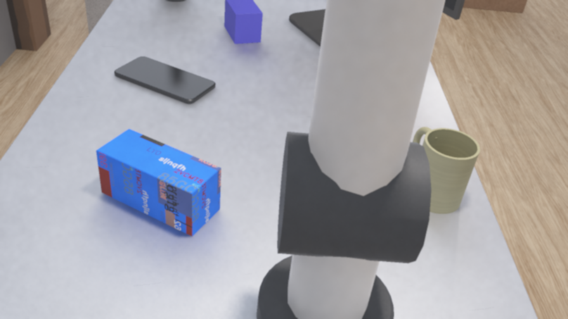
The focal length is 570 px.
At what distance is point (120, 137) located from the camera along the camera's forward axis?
66.8cm

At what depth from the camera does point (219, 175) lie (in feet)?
2.101

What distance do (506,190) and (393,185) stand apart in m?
1.958

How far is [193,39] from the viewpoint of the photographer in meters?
1.041

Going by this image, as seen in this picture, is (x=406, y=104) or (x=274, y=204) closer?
(x=406, y=104)

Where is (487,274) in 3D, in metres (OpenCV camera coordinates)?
(0.227, 0.129, 0.631)

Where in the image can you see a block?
(243, 21)

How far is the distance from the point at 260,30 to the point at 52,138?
0.442 meters

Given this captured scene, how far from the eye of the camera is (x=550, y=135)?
8.423 feet

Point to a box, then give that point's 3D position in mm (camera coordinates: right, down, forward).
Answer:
(160, 180), at (-135, 23, 614)

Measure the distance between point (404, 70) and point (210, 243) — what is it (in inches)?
13.57

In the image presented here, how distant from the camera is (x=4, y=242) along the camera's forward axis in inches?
23.82

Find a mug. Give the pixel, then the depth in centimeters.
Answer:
(447, 168), 66.6 centimeters

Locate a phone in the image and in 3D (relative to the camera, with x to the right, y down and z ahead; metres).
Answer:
(165, 80), at (-0.188, -0.126, 0.896)

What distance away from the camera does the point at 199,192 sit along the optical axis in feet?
2.009

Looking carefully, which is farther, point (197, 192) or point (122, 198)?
point (122, 198)

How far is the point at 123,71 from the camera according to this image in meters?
0.907

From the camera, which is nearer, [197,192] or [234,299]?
[234,299]

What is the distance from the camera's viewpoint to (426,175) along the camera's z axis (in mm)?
423

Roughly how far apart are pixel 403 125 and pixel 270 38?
71.9cm

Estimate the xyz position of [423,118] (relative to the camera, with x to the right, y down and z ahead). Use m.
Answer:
(0.220, -0.065, 0.891)
